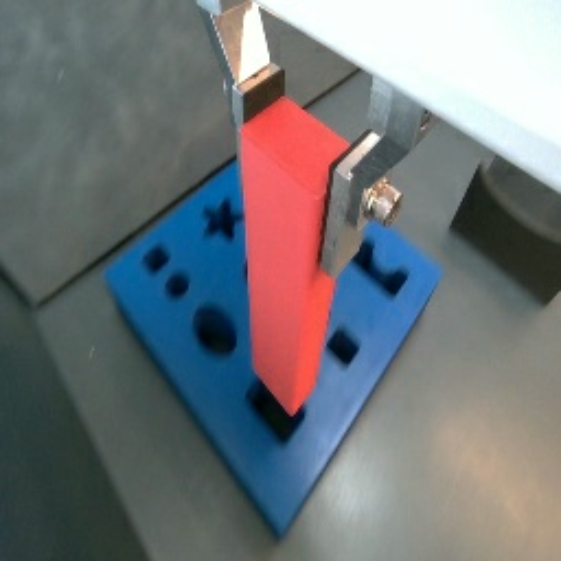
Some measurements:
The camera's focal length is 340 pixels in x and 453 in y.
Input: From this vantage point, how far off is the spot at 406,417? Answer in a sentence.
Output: It's roughly 12.3 in from the lens.
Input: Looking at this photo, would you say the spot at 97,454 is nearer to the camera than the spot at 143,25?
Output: Yes.
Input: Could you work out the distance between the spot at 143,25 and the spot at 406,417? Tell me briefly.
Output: Best guess: 16.5 in.
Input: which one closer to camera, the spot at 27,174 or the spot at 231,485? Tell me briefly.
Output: the spot at 231,485
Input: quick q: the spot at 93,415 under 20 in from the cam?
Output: Yes.
